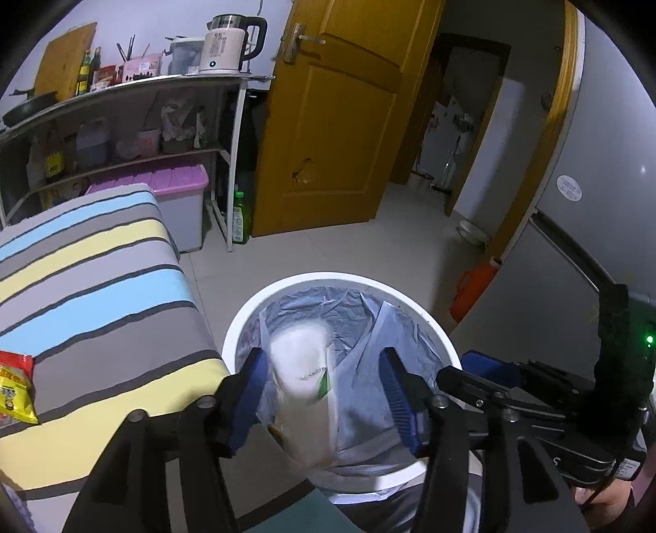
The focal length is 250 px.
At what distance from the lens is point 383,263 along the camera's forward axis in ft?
4.153

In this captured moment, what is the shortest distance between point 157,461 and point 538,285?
622mm

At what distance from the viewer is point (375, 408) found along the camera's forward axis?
1.078 feet

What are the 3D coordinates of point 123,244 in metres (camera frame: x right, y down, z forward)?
(-0.213, -0.044, 0.200)

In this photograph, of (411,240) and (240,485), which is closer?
(240,485)

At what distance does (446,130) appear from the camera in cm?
254.7

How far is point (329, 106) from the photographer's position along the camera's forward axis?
0.876 m

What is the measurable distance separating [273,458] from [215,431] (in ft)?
0.235

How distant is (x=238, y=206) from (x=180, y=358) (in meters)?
0.942

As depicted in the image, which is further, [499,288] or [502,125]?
[502,125]

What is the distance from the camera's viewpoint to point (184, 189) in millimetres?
753

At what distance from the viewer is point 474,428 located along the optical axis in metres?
0.064

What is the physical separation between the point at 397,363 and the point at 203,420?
3.09 inches

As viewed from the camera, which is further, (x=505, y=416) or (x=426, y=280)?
(x=426, y=280)

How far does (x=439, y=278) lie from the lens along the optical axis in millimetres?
1307

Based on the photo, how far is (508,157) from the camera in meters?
1.546

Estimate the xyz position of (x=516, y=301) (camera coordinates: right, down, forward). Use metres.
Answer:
(0.437, 0.035, 0.452)

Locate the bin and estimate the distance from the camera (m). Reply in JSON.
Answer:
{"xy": [246, 324], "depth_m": 0.232}
